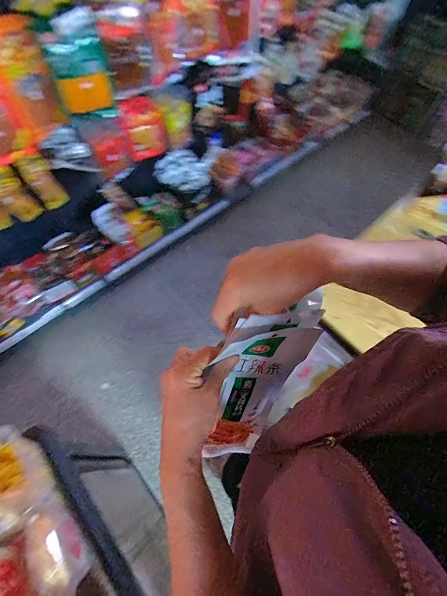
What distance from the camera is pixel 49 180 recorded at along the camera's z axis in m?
1.190

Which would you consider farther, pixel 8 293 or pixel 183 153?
pixel 183 153

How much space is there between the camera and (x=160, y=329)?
1571 mm

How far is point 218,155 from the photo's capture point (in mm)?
1692

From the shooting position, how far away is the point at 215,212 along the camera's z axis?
1.699m

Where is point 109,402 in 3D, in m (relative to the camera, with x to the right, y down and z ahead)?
(-0.516, 0.470, 1.403)

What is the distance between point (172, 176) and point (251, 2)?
73.8 centimetres

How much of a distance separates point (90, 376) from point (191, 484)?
4.328ft

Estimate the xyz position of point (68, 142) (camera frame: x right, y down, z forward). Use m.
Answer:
(-0.577, -0.581, 1.150)

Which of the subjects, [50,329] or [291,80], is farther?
[291,80]

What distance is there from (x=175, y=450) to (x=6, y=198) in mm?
1187

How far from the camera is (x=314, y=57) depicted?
1842 mm

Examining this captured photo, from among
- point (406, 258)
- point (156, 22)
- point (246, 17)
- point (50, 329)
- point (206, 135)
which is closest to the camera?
point (406, 258)

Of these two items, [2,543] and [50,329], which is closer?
[2,543]

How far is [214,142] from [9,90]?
1076 millimetres

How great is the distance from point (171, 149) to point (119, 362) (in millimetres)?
1084

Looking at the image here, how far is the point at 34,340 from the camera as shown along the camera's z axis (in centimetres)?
141.8

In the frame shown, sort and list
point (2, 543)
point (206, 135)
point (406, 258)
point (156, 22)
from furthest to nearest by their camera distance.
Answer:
point (206, 135) → point (156, 22) → point (2, 543) → point (406, 258)

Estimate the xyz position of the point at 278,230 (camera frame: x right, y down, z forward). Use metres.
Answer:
(0.335, -0.414, 1.880)

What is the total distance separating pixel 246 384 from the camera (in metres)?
0.403

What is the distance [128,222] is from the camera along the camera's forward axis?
1.544m

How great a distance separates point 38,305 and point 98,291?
0.848 feet

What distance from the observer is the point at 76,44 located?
0.913m
